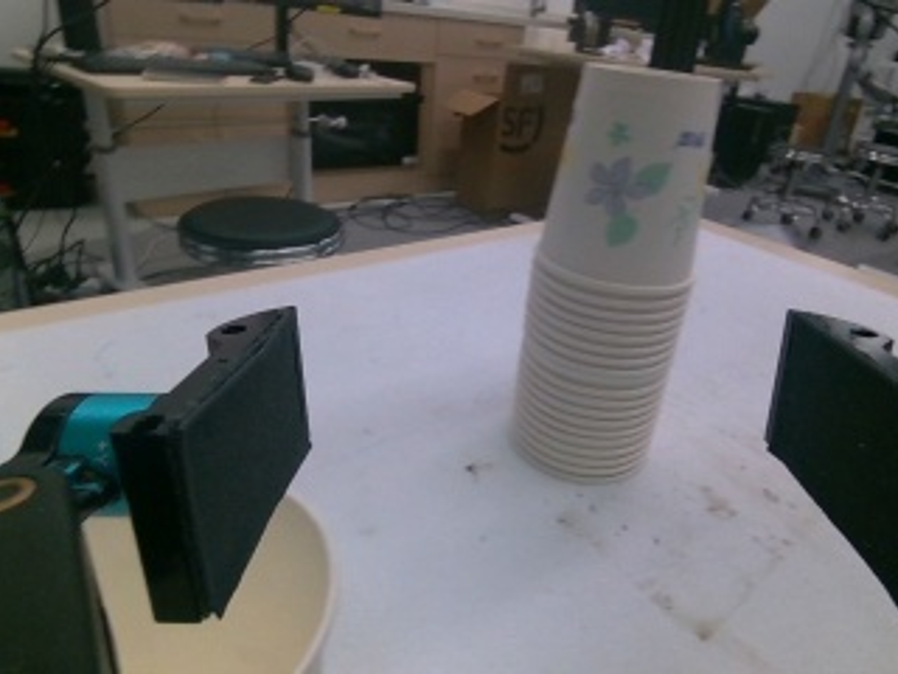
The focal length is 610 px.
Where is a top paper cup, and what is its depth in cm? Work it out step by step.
Position in the image: (630, 186)
Endpoints: (612, 282), (649, 69)
Span in pixels = sqrt((649 - 612)^2 + (282 - 69)^2) = 216 px
Actual span ≈ 7.9 cm
Distance from the camera = focal length * actual span / span in pixels = 610 * 7.9 / 216 = 22.3 cm
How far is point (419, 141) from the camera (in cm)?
291.1
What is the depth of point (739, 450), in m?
0.325
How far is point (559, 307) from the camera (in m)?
0.259
